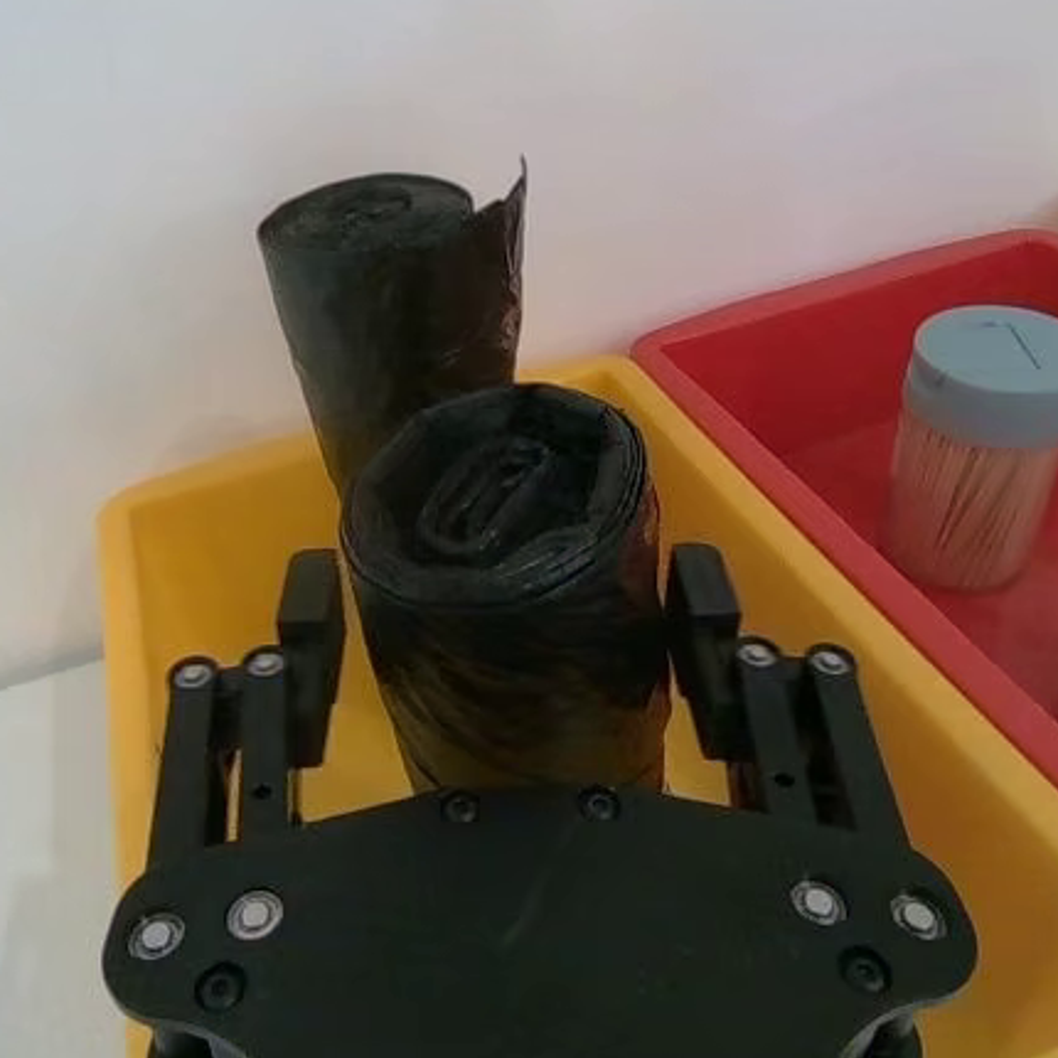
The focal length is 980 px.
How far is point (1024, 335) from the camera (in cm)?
29.3
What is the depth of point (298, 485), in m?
0.323
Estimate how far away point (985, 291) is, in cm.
37.7
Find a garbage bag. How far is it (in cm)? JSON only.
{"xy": [394, 279], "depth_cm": 20.5}
